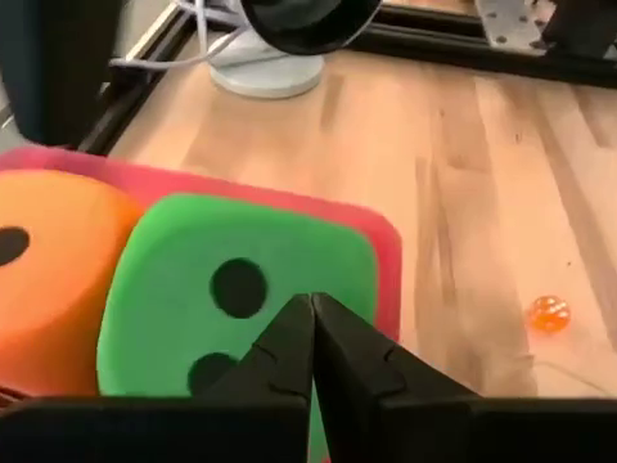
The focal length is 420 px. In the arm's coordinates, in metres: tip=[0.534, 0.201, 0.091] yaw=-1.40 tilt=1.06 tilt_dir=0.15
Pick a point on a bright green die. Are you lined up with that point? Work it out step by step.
Bright green die: at (243, 309)
Going straight down, the gripper lands at: (288, 425)
Gap right in the image ≈ -0.019 m
Gap up in the image ≈ 0.007 m
Image right, in the arm's axes = (cos(yaw), sin(yaw)) = (cos(-1.40), sin(-1.40)) = (0.170, -0.985)
Image up, in the arm's axes = (-sin(yaw), cos(yaw)) = (0.985, 0.170)
Move = gap right × image right + gap up × image up = -0.019 × (0.170, -0.985) + 0.007 × (0.985, 0.170) = (0.004, 0.020) m
Goal = tip + move = (0.534, 0.201) + (0.004, 0.020) = (0.538, 0.221) m
Length of the move = √(0.004² + 0.020²) = 0.02040 m
Lined up (within 0.02 m)? 0.02040 ≥ 0.02, so no
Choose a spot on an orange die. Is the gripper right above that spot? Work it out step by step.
Orange die: at (0, 290)
Going straight down, the gripper lands at: (288, 425)
Gap right in the image ≈ -0.096 m
Gap up in the image ≈ 0.015 m
Image right, in the arm's axes = (cos(yaw), sin(yaw)) = (cos(-1.40), sin(-1.40)) = (0.170, -0.985)
Image up, in the arm's axes = (-sin(yaw), cos(yaw)) = (0.985, 0.170)
Move = gap right × image right + gap up × image up = -0.096 × (0.170, -0.985) + 0.015 × (0.985, 0.170) = (-0.002, 0.097) m
Goal = tip + move = (0.534, 0.201) + (-0.002, 0.097) = (0.532, 0.298) m
Length of the move = √((-0.002)² + 0.097²) = 0.097 m
Lined up (within 0.02 m)? 0.097 ≥ 0.02, so no
